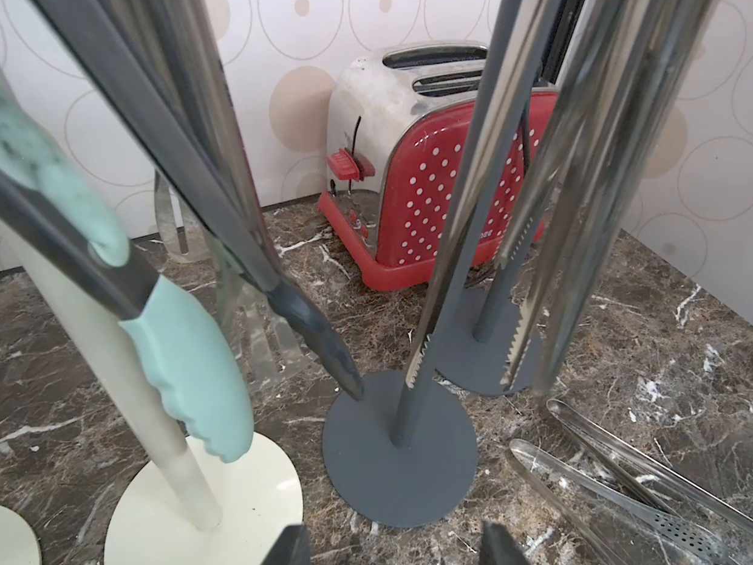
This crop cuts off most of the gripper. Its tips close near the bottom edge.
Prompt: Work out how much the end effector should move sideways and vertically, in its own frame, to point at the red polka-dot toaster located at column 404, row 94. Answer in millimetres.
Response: It's 11 millimetres to the right and 90 millimetres up in the gripper's frame.

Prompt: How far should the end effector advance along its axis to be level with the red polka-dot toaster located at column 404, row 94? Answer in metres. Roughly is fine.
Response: About 0.37 metres along the axis.

